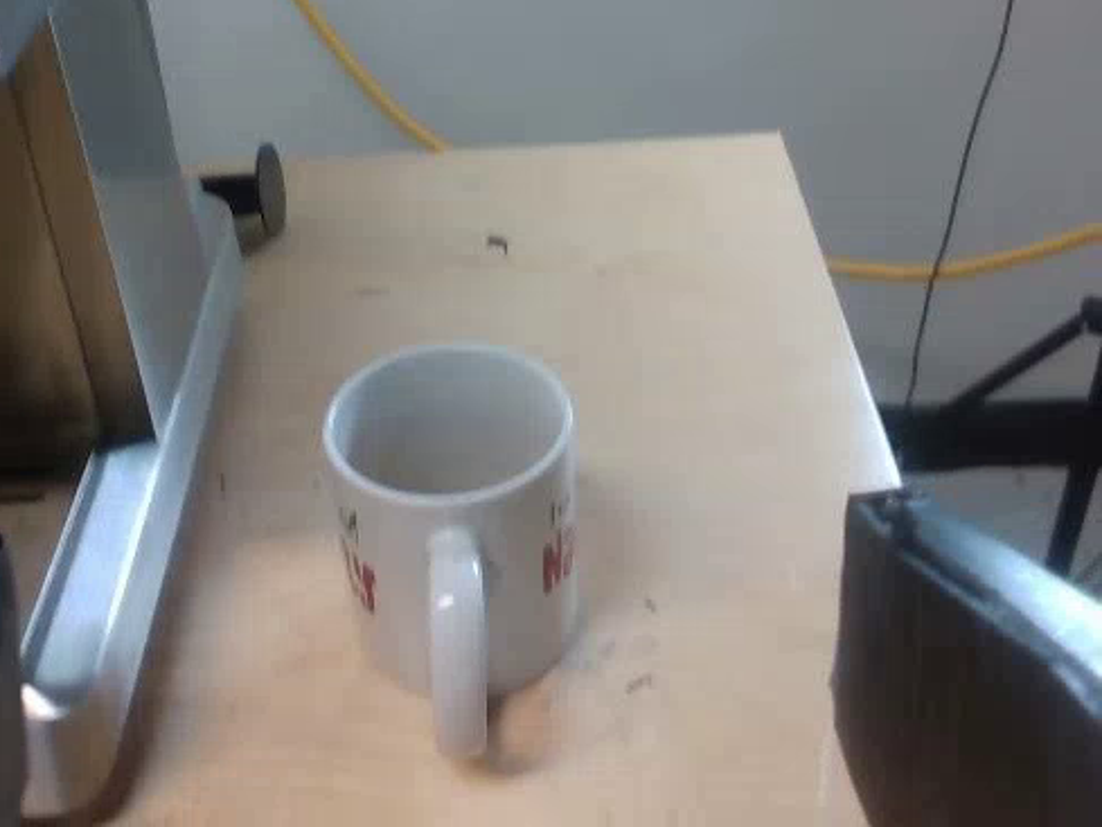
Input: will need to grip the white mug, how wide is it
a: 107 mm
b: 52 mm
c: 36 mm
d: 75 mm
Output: d
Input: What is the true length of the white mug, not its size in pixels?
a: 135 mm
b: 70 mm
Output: a
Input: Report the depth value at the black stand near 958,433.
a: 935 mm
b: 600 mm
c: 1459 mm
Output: c
